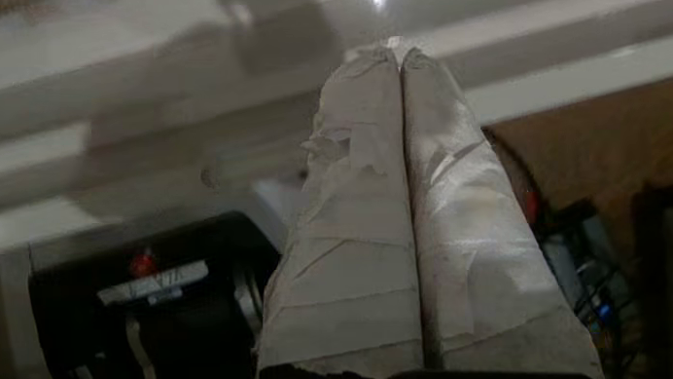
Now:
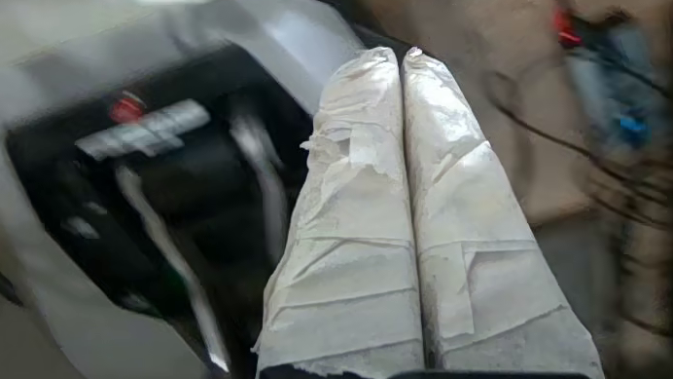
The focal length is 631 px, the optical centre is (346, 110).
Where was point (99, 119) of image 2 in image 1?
[119, 272]
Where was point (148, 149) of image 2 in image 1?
[151, 297]
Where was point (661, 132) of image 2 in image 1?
[626, 315]
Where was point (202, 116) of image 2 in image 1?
[203, 270]
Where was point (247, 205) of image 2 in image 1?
[236, 364]
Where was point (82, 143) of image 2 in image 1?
[101, 293]
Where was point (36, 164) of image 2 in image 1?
[54, 310]
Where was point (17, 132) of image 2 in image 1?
[45, 279]
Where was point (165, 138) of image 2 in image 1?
[168, 288]
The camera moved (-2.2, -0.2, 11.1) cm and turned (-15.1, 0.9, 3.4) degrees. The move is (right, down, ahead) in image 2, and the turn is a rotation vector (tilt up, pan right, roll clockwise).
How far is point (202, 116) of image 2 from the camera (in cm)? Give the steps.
Same point in image 1: (203, 270)
Lens distortion: small
Without the rotation = (203, 270) rotated by (15.1, -0.9, -3.4) degrees = (202, 109)
Shift in y = 109 - 116 = -7 px, too small to triangulate
Estimated depth ≈ 64.1 cm
